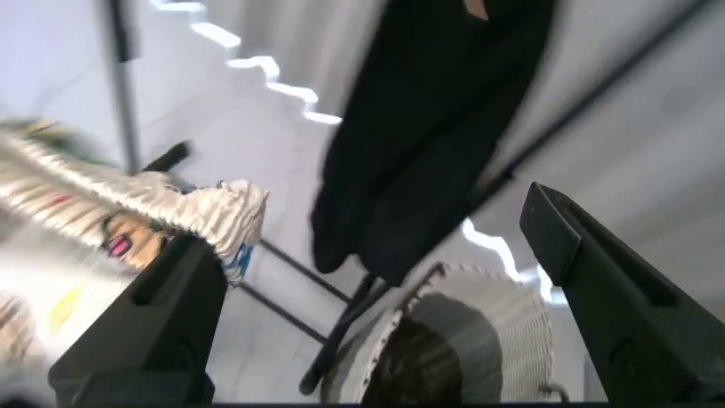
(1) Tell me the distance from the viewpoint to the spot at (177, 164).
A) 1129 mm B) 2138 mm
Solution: A
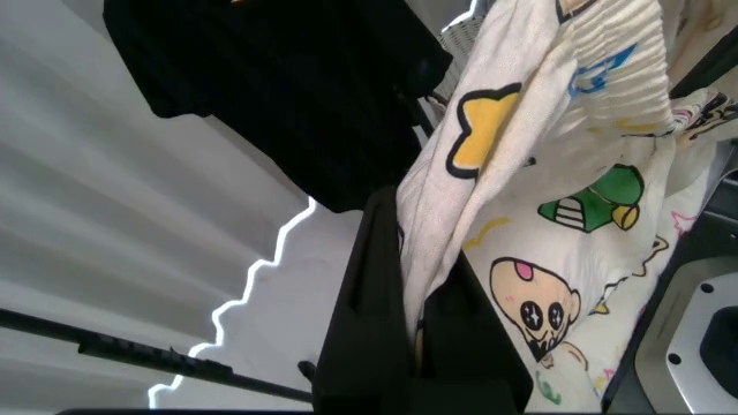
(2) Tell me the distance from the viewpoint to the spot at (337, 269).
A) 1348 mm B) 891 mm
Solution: A
